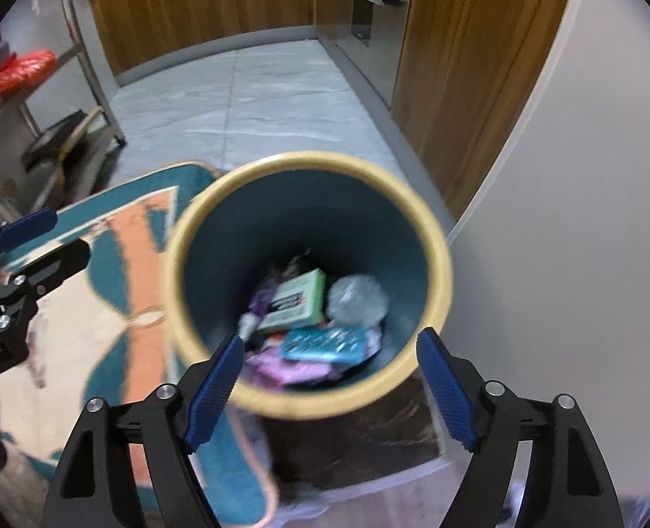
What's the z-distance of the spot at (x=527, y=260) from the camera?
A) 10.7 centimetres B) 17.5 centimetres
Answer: B
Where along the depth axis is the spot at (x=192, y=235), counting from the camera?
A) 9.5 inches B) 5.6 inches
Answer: A
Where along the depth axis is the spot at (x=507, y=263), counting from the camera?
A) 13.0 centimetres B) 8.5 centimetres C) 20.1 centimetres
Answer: C
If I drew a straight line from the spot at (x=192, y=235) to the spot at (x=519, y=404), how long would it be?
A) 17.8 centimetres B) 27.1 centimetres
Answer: B
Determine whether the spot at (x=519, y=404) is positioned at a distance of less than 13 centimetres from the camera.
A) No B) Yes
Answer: B
